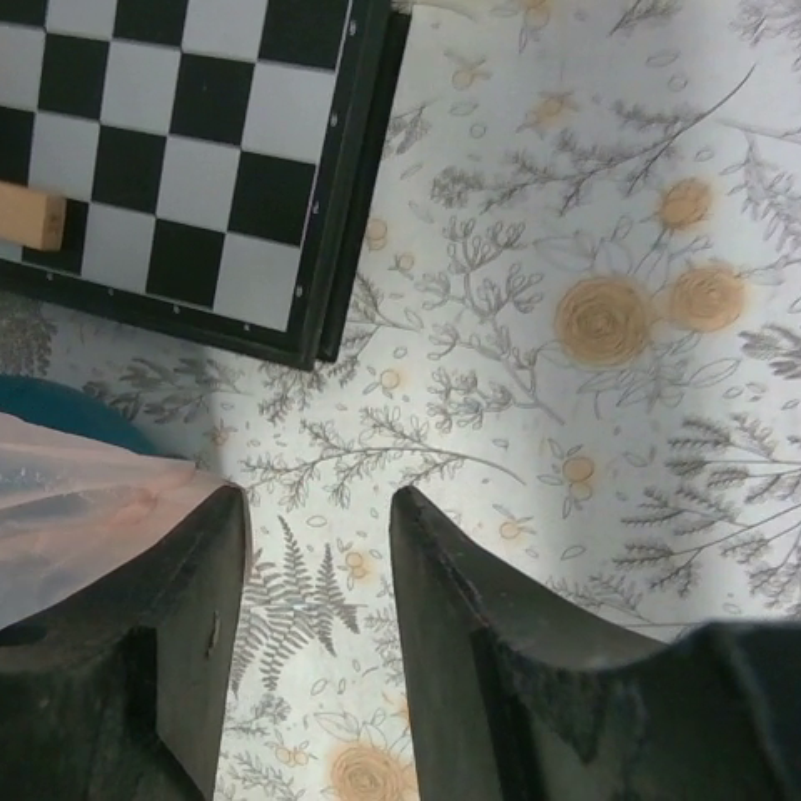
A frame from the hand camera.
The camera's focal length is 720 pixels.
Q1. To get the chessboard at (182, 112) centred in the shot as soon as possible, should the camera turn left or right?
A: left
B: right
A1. A

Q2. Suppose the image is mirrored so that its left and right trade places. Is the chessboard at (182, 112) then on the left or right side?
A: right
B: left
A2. A

